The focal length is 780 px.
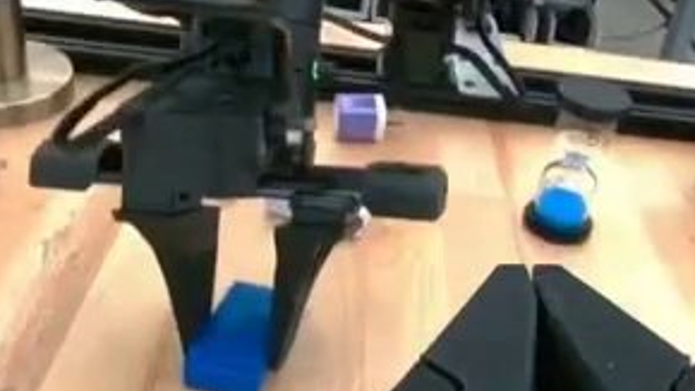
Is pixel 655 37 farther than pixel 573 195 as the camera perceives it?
Yes

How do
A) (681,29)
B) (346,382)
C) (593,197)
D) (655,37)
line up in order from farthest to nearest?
(655,37), (681,29), (593,197), (346,382)

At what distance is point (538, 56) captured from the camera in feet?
2.457

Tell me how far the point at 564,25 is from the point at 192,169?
212.1cm

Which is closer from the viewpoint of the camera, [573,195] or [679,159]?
[573,195]

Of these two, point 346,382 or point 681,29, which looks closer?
point 346,382

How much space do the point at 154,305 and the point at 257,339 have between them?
0.067 m

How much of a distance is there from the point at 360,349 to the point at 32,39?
388 mm

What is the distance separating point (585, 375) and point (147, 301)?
363 mm

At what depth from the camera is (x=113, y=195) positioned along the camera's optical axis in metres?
0.489

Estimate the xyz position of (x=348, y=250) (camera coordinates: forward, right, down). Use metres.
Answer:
(0.464, 0.002, 0.032)

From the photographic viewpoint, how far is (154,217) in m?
0.338

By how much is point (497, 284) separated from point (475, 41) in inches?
22.89

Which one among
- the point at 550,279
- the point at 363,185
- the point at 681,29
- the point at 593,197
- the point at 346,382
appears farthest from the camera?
the point at 681,29

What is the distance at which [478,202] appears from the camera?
51.9cm

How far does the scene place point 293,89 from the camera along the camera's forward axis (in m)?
0.327

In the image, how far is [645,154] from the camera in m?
0.599

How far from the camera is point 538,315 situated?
0.282ft

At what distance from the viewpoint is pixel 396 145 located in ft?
1.890

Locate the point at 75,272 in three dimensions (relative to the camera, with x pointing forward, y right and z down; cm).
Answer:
(42.9, -13.9, 3.9)

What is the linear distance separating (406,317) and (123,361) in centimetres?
13.9

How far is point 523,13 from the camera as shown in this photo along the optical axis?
218.0 cm

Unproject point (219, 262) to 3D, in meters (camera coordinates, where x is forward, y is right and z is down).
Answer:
(0.445, -0.069, 0.037)
